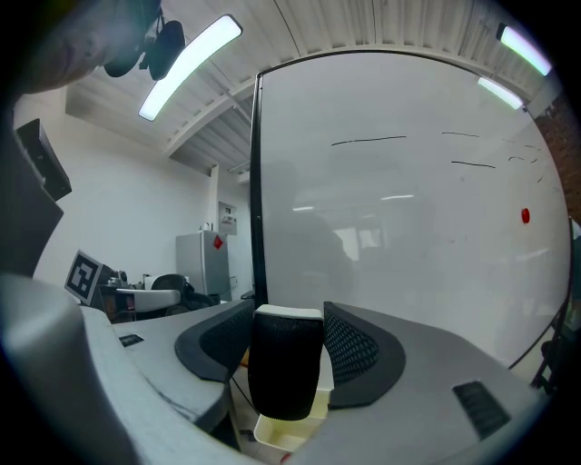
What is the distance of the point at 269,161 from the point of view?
0.236m

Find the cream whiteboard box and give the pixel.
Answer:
(293, 434)

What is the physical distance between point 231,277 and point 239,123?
289.5 cm

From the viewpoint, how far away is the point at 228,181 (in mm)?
3053

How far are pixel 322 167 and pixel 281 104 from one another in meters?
0.204

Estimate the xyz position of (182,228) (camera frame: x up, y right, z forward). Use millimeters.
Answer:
(54, -1937, 2139)

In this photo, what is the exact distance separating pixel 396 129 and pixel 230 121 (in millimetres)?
2544

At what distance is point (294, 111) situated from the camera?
235mm

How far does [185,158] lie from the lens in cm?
229.0

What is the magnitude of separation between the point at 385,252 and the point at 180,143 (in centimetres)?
284.3

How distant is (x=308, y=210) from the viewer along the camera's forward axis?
7.95 inches

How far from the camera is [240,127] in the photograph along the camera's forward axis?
6.412ft

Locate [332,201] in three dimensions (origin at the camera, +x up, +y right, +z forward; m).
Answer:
(0.044, 0.063, 0.193)

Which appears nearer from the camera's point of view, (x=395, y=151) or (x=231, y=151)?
(x=395, y=151)

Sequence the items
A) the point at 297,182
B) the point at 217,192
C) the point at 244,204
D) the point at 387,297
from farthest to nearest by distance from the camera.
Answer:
1. the point at 244,204
2. the point at 217,192
3. the point at 297,182
4. the point at 387,297

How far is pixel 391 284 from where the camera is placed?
15.4 cm

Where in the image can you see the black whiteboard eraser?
[283,376]

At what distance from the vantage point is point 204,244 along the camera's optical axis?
5.746ft
